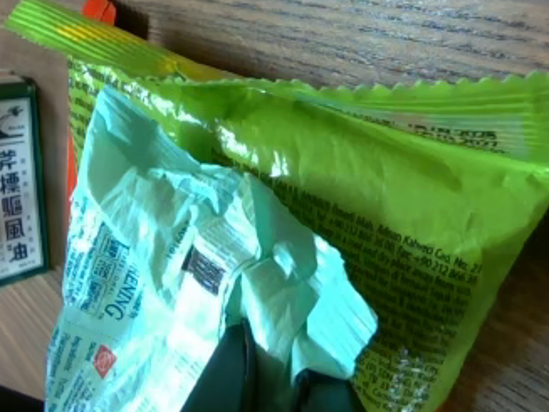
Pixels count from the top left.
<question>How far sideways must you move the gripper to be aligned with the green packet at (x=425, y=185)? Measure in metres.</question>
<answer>From here, 0.025 metres to the right.</answer>
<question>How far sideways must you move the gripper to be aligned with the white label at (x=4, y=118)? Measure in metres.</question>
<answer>From here, 0.121 metres to the left.</answer>
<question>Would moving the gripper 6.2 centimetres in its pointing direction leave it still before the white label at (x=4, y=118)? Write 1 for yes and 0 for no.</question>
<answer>1</answer>
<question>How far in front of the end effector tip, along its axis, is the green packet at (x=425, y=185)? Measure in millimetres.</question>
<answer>Estimated 9 millimetres.</answer>
